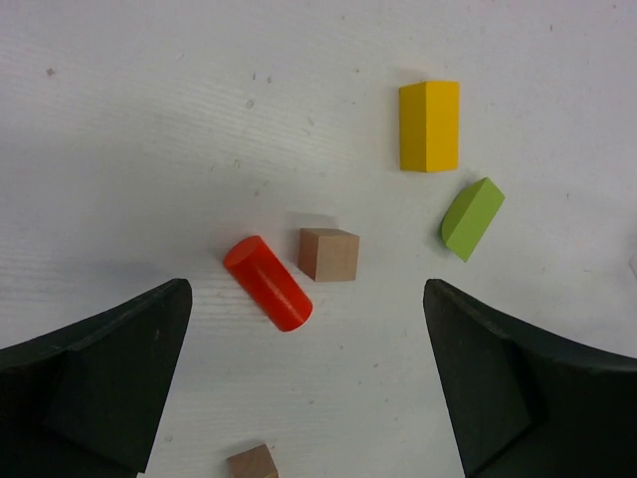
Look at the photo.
Compare the yellow block @ (430, 104) and the red-orange cylinder @ (253, 264): which one is farther from the gripper's fingertips? -> yellow block
Right or left: which way would the lime green block @ (472, 211) need to move to be horizontally centred in the frame? -> left
Keeping the gripper still, would the tan cube @ (328, 251) need to go left to be in line with it? -> yes
Which way in the image, up or down, should the robot move the tan cube @ (328, 251) to put it at the yellow block @ (430, 104)? -> up
